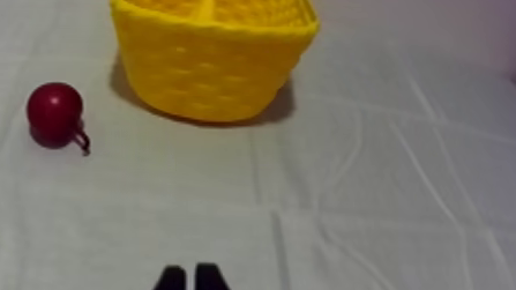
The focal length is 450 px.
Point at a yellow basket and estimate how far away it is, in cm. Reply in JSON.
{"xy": [215, 34], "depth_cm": 32.5}
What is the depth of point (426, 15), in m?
0.616
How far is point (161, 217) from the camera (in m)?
0.332
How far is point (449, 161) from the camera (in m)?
0.453
